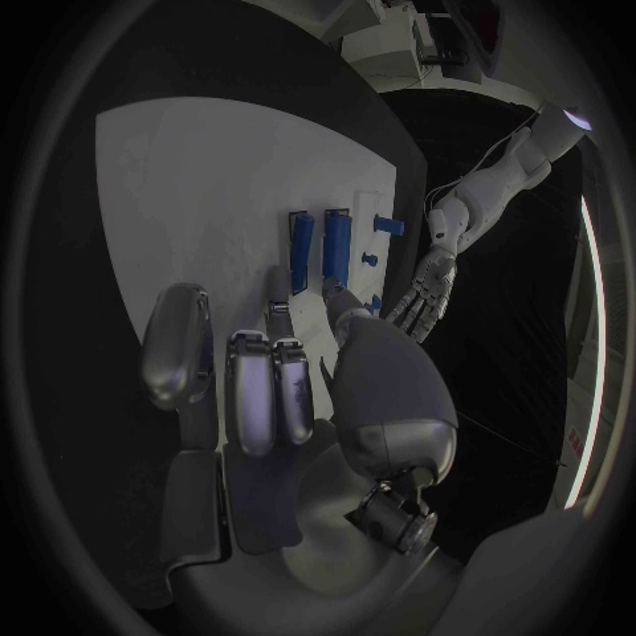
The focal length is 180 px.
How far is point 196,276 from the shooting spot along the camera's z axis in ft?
0.315

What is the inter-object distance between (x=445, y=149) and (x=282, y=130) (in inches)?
53.90

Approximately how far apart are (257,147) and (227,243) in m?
0.058

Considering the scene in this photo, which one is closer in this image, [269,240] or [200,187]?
[200,187]

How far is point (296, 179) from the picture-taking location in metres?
0.131

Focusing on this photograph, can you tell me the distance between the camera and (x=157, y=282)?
0.077 metres

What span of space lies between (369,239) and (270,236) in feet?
0.555

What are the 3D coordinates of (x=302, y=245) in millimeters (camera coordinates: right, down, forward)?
(-9, -44, 131)

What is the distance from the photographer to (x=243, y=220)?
109 millimetres

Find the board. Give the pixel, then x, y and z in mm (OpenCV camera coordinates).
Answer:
[200, 199], at (-67, -56, 84)

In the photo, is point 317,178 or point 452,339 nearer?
point 317,178

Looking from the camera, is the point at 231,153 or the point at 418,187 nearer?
the point at 231,153

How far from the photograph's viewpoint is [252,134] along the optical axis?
92 mm

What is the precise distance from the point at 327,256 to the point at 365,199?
10.8cm

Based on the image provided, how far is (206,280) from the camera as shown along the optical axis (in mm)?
101

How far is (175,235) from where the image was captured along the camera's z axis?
7.9 centimetres

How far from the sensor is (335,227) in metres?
0.147

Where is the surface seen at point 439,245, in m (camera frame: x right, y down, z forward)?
(0.297, -0.136, 0.349)
